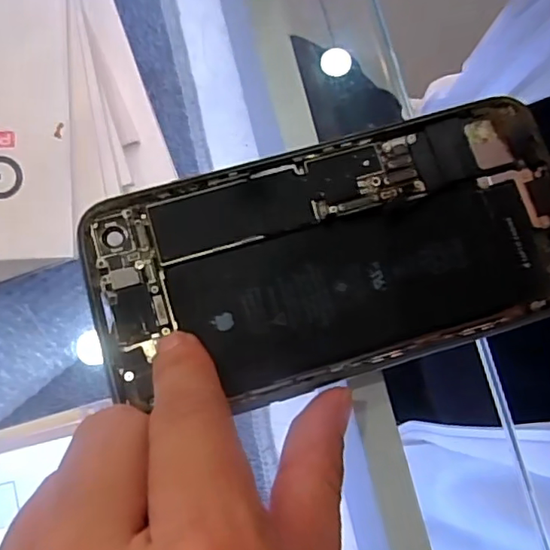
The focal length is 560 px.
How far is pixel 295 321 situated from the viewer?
0.504 feet

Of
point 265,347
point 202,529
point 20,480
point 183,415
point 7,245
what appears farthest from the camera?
point 7,245

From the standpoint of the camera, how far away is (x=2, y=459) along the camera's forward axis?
0.819ft

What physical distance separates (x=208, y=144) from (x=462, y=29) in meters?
0.315

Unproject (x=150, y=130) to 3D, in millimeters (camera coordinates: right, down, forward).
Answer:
(-96, -110, 433)

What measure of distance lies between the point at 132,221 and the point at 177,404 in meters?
0.067

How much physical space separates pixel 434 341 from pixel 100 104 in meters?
0.340

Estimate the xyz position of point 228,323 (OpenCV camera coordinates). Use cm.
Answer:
(-1.3, 1.3, 15.4)

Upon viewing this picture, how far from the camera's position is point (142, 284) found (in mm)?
158

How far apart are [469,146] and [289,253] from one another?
0.209 ft

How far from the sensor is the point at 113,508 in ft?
0.303

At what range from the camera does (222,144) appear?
47.6 centimetres

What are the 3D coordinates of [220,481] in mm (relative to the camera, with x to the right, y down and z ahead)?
(-9, 35, 93)

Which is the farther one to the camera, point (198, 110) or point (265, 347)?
point (198, 110)

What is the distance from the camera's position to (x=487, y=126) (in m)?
0.169

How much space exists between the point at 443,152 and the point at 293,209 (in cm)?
4.9

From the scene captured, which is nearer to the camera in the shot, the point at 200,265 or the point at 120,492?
the point at 120,492

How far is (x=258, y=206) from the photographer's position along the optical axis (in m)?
0.163

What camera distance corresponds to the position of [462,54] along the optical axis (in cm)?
60.4

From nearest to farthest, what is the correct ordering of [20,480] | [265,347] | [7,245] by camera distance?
1. [265,347]
2. [20,480]
3. [7,245]

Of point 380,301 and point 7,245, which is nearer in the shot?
point 380,301

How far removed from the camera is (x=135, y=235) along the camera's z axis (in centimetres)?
16.1

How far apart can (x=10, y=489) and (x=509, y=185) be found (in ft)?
0.771
